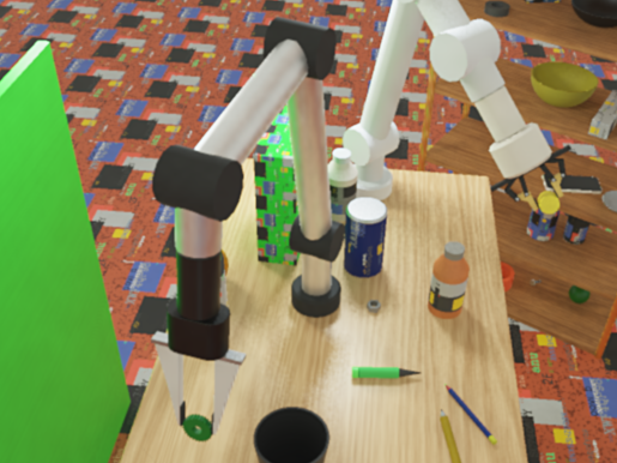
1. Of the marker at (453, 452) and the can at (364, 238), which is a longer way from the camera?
The can
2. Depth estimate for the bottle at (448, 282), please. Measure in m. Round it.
1.10 m
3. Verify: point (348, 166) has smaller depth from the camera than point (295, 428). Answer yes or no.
No
